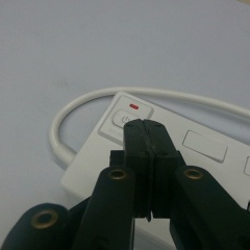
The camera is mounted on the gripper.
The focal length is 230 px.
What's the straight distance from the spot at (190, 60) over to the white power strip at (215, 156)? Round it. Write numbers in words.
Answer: twelve centimetres
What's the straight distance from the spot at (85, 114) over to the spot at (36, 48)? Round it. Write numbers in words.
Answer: ten centimetres
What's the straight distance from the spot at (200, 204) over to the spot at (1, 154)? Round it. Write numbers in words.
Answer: seventeen centimetres
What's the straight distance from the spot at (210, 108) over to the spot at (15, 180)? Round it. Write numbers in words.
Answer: seventeen centimetres
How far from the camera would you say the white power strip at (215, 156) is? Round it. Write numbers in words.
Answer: fifteen centimetres
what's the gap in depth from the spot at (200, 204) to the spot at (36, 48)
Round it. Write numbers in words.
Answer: seventeen centimetres
